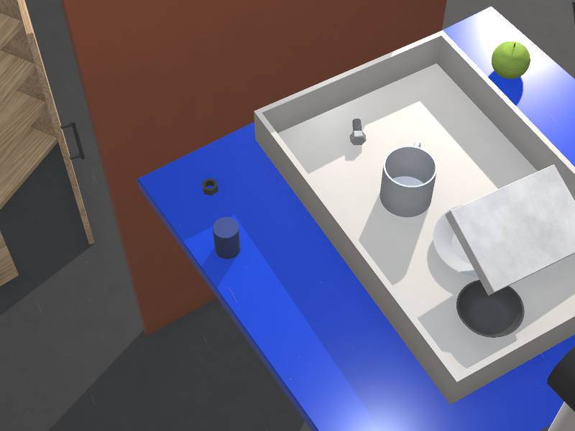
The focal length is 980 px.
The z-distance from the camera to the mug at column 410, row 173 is 1.69 metres.
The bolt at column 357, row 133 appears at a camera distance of 1.73 metres.
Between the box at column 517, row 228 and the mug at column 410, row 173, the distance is 0.23 metres.
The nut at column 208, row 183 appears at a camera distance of 1.69 metres.
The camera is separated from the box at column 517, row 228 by 1.55 metres.
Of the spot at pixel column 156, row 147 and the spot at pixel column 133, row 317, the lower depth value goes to the spot at pixel column 156, row 147.
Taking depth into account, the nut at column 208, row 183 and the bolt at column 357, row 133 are 0.28 metres apart.
